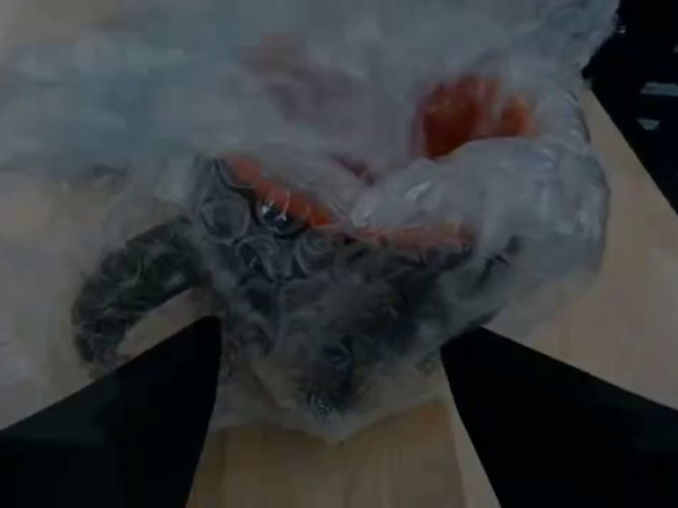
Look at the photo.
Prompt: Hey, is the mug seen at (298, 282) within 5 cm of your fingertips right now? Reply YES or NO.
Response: YES

